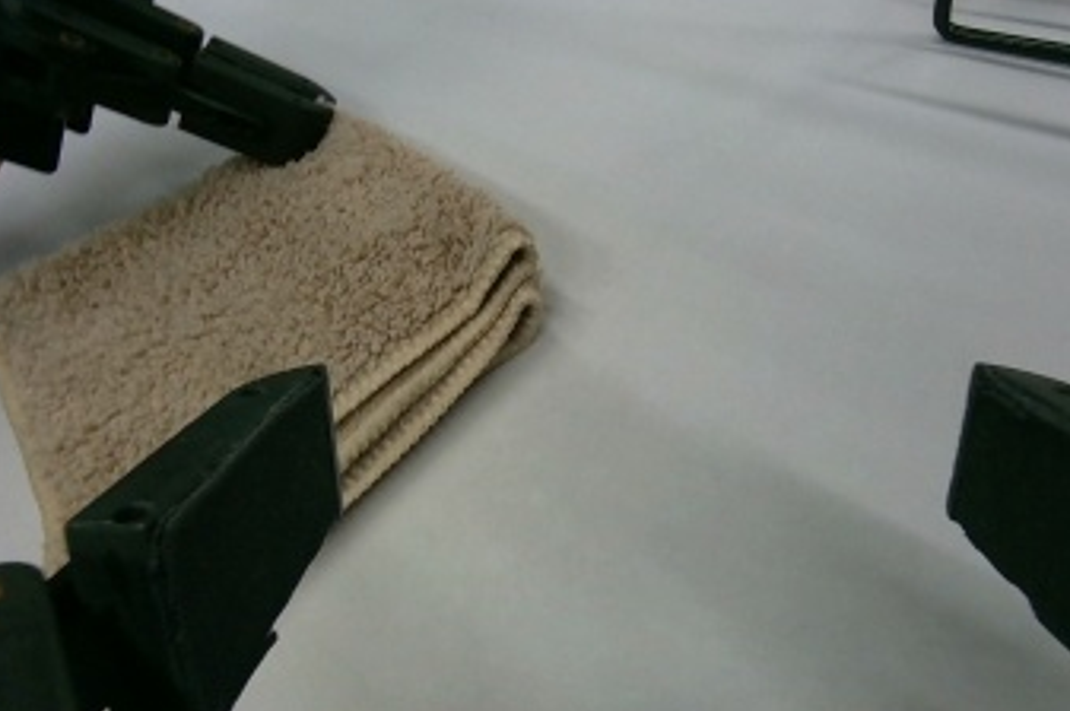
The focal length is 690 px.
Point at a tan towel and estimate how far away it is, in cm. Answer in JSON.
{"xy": [334, 258], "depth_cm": 18.3}
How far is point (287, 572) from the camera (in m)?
0.08
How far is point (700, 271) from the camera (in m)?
0.17
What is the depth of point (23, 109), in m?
0.19
